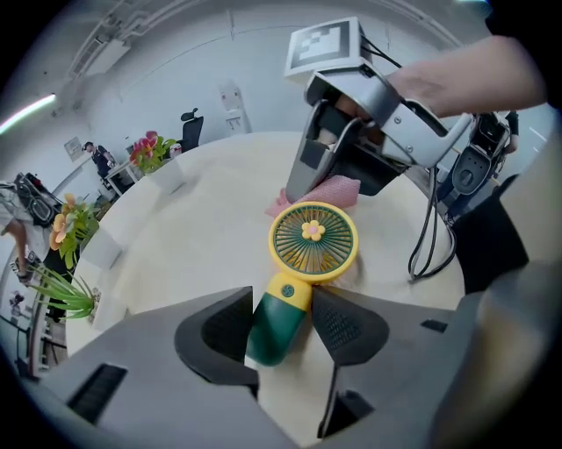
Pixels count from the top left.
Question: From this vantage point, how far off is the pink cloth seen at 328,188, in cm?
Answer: ~12.5 centimetres

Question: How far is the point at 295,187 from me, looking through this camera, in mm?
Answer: ~134 millimetres

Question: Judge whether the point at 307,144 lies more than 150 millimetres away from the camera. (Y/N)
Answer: N

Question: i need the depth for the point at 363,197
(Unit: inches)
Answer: ~7.6 inches

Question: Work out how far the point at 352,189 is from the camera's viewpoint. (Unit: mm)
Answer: ~122 millimetres

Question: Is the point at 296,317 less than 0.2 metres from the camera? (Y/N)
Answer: Y

